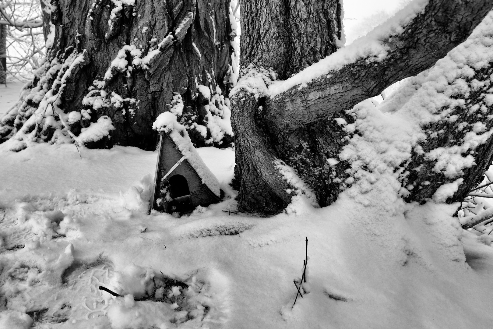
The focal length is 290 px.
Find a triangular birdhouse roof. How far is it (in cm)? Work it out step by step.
Location: (187, 148)
Edges: (160, 114), (219, 196)
Apparent size = √((219 − 160)² + (196 − 114)²) = 101 px
Actual size ≈ 38.7 cm
Depth = focal length × actual size ÷ apparent size = 290 × 38.7 ÷ 101 = 111.1 cm
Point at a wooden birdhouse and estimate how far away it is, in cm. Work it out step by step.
Location: (180, 171)
Edges: (165, 112), (191, 210)
Apparent size = √((191 − 165)² + (210 − 112)²) = 101 px
Actual size ≈ 38.9 cm
Depth = focal length × actual size ÷ apparent size = 290 × 38.9 ÷ 101 = 111.7 cm
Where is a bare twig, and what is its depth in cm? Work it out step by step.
Location: (304, 273)
Edges: (293, 306), (307, 237)
Apparent size = √((307 − 293)² + (306 − 237)²) = 70 px
Actual size ≈ 18.1 cm
Depth = focal length × actual size ÷ apparent size = 290 × 18.1 ÷ 70 = 75.0 cm
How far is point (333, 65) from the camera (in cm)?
69.3
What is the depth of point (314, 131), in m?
0.91
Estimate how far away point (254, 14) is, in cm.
91.1
